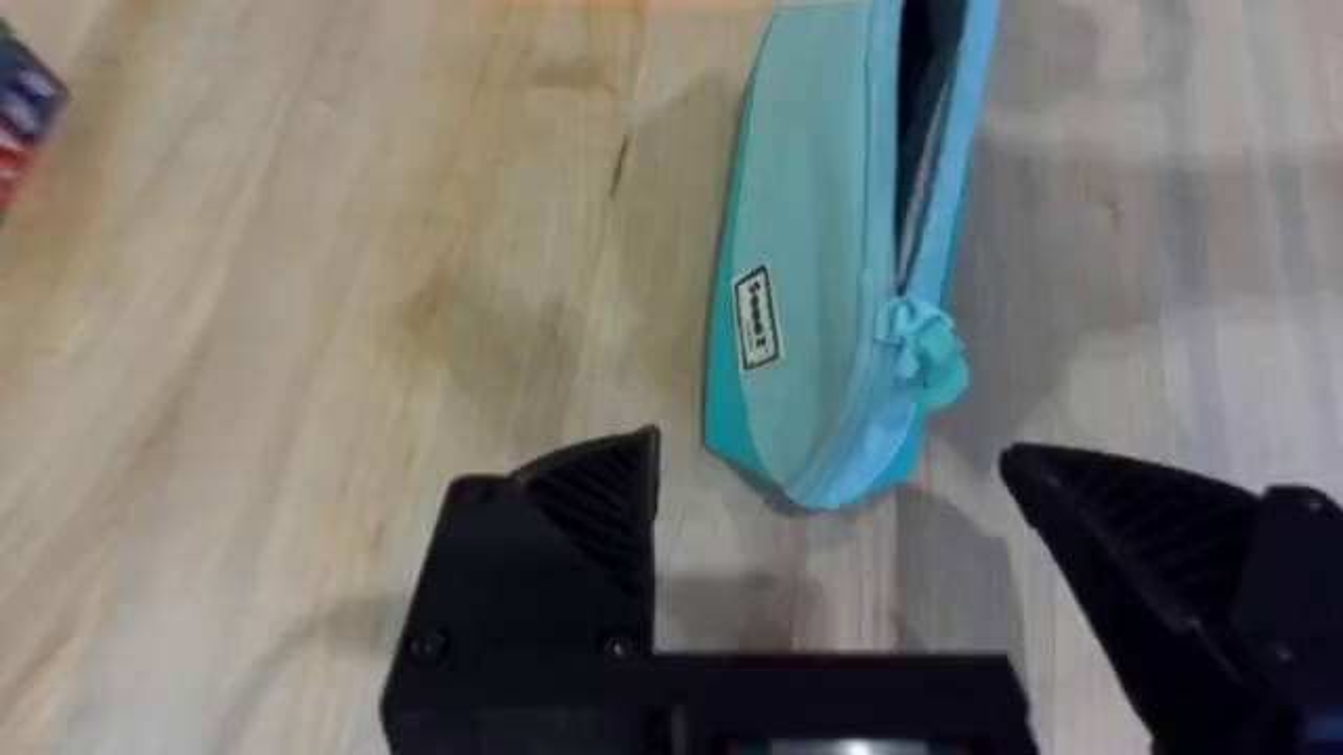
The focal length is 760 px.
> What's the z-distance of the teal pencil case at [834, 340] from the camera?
21.3cm
